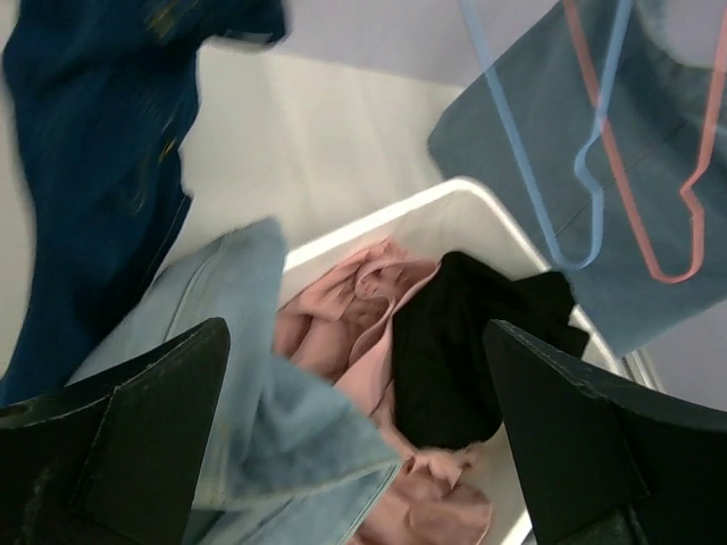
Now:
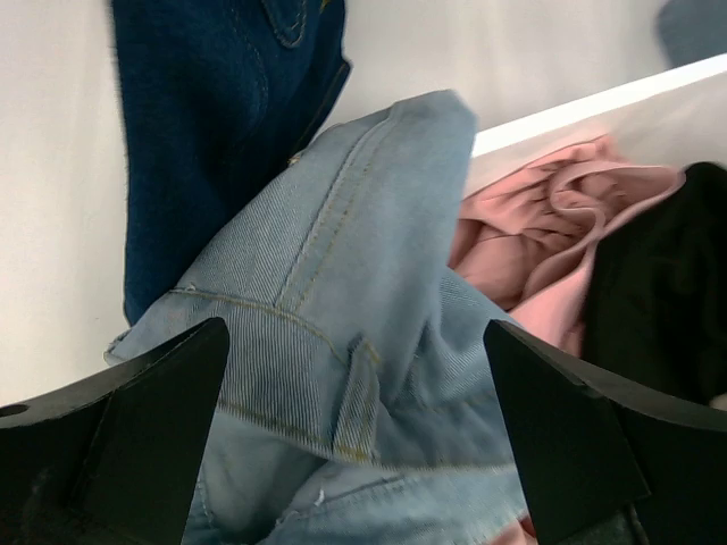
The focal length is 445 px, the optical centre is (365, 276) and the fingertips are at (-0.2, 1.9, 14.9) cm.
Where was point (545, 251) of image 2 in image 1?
[361, 328]
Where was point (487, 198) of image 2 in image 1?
[310, 295]
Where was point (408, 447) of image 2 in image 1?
[253, 486]
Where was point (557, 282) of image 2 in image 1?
[369, 350]
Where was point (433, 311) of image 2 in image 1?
[265, 390]
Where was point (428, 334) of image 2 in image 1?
[263, 407]
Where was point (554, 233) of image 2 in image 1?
[365, 314]
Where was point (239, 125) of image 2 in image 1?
[99, 279]
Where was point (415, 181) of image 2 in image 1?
[239, 298]
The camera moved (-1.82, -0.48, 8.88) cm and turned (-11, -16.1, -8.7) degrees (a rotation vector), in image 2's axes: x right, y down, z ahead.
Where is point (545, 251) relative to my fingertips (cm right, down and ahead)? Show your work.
Same point in image 1: (361, 328)
Lens distortion: small
With the camera's turn undone = (361, 328) rotated by (11, 16.1, 8.7) degrees = (487, 251)
Parallax in x = 487 − 545 = -58 px
Pixels from centre = 487 − 365 = 122 px
Depth = (focal length × move right − pixels from centre × move ahead) / parallax = (445 × (-1.82) − 122 × 8.88) / (-58) = (-809.9 − 1083.36) / (-58) = -1893.26 / (-58) = 32.6 cm
Right of the camera = (x − centre x) × depth / focal length = (545 − 365) × 32.6 / 445 = 13.2 cm
Down from the camera = (y − centre y) × depth / focal length = (251 − 276) × 32.6 / 445 = -1.8 cm
From the fingertips = (right, down, depth) − fingertips = (13.2, -1.8, 32.6) − (-0.2, 1.9, 14.9) = (13.4, -3.7, 17.7) cm
Between the fingers? no
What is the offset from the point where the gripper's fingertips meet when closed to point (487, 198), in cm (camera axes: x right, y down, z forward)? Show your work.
Same point in image 1: (310, 295)
Lens distortion: small
With the camera's turn undone = (310, 295) rotated by (11, 16.1, 8.7) degrees = (440, 210)
Parallax in x = 440 − 487 = -47 px
Pixels from centre = 440 − 365 = 75 px
Depth = (focal length × move right − pixels from centre × move ahead) / parallax = (445 × (-1.82) − 75 × 8.88) / (-47) = (-809.9 − 666) / (-47) = -1475.9 / (-47) = 31.4 cm
Right of the camera = (x − centre x) × depth / focal length = (487 − 365) × 31.4 / 445 = 8.6 cm
Down from the camera = (y − centre y) × depth / focal length = (198 − 276) × 31.4 / 445 = -5.5 cm
From the fingertips = (right, down, depth) − fingertips = (8.6, -5.5, 31.4) − (-0.2, 1.9, 14.9) = (8.8, -7.4, 16.5) cm
Between the fingers? no
